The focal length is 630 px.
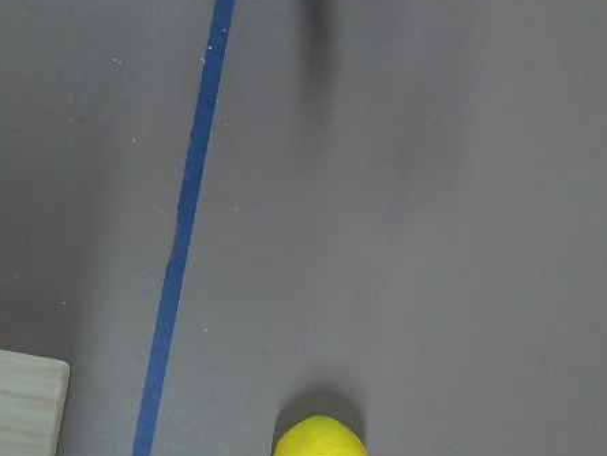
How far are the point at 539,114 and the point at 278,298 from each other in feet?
0.580

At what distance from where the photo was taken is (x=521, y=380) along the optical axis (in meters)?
0.361

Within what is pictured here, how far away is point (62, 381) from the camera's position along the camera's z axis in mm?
323

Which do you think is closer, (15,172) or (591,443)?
(15,172)

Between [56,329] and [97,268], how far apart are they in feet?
0.129

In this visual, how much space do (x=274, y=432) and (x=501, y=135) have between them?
0.206 m

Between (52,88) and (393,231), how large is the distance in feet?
0.646

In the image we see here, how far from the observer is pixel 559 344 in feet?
1.192

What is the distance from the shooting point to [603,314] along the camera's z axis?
366mm

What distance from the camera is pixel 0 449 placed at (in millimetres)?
317

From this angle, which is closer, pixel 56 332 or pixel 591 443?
pixel 56 332

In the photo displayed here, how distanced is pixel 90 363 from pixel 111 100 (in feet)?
0.461

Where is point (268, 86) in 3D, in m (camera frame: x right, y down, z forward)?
(-0.019, -0.076, 0.339)

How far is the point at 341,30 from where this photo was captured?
343mm

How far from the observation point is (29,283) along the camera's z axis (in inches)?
12.88

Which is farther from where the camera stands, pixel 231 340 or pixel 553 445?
pixel 553 445

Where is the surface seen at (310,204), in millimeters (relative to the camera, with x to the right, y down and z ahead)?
(4, -13, 344)

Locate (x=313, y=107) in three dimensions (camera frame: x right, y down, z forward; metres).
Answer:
(0.005, -0.065, 0.342)

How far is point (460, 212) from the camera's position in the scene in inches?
13.93

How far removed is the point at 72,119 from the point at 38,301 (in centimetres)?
9.8

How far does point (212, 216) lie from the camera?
338 mm
